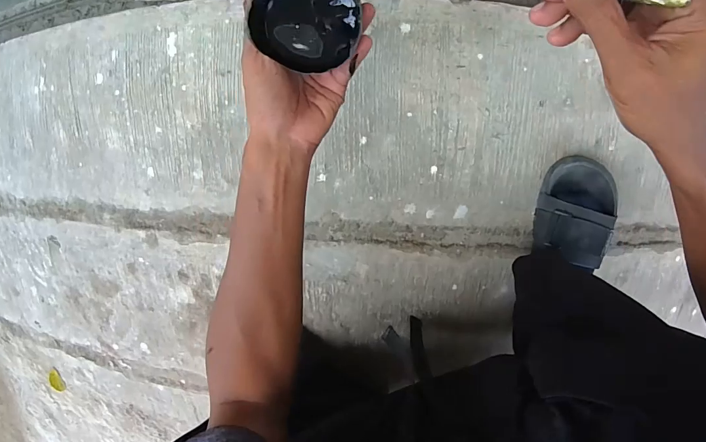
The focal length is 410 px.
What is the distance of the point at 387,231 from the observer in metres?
0.535

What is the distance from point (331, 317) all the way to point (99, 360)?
21.59 inches

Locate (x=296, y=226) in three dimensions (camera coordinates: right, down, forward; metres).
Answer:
(-0.046, 0.004, 0.327)

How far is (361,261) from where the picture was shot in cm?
55.3

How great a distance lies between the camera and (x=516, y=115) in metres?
0.455

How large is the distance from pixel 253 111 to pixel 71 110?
417 mm

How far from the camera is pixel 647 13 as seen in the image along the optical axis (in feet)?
0.476

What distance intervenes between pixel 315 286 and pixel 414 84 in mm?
308

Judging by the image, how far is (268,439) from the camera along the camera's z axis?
0.934 feet

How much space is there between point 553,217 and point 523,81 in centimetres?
17.4

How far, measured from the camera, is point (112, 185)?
0.535m

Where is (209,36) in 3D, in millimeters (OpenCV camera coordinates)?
(-186, -224, 446)

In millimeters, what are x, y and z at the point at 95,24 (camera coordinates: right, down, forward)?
(-377, -262, 437)

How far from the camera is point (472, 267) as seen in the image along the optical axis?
0.543 metres

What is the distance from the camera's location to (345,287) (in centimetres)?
57.0

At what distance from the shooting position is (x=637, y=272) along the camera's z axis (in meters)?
0.528

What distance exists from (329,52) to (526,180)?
32.4 centimetres

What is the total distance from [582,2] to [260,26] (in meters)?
0.228
